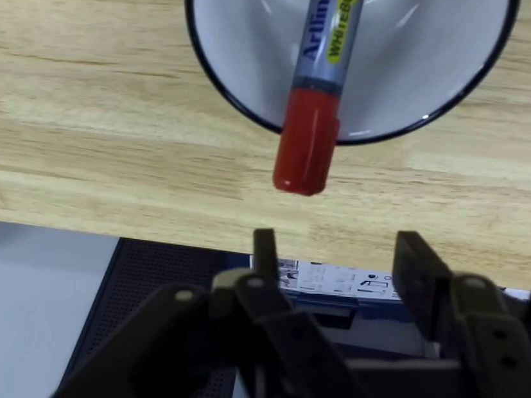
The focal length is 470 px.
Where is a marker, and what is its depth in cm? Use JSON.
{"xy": [305, 112], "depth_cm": 16.4}
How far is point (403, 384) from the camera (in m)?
0.091
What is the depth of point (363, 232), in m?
0.359
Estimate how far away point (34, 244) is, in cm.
107.1
